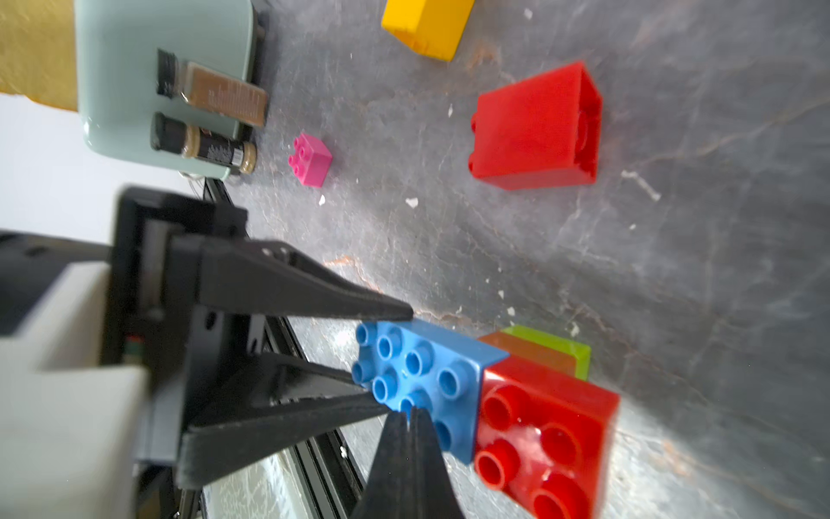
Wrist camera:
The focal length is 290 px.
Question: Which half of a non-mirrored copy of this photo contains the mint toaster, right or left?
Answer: left

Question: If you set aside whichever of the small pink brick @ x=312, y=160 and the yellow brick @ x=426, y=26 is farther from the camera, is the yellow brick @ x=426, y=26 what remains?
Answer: yes

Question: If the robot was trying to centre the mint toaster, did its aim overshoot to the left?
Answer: no

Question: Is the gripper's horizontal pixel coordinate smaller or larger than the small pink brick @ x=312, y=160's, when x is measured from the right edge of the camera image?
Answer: smaller

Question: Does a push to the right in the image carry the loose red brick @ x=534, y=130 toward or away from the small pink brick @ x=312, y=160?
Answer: away from

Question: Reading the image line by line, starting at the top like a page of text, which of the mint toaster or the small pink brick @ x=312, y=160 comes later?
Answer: the small pink brick

